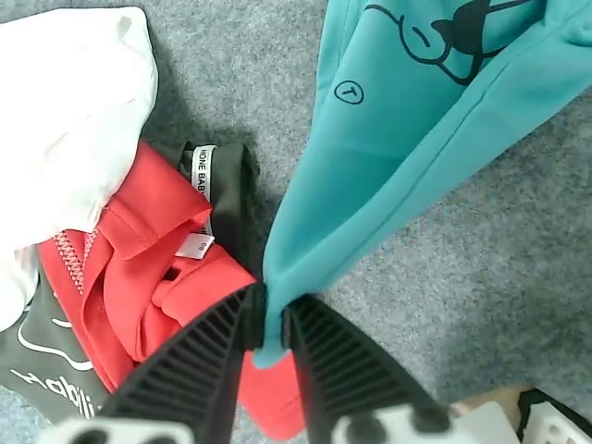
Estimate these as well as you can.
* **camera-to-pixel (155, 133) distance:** 22.7 centimeters
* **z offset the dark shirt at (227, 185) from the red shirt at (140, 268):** 2.7 centimeters
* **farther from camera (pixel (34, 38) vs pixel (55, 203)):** Pixel (34, 38)
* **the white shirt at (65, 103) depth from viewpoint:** 19.4 centimeters
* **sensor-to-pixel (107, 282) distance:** 17.1 centimeters
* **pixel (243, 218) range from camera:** 20.9 centimeters
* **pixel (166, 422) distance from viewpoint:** 7.9 centimeters
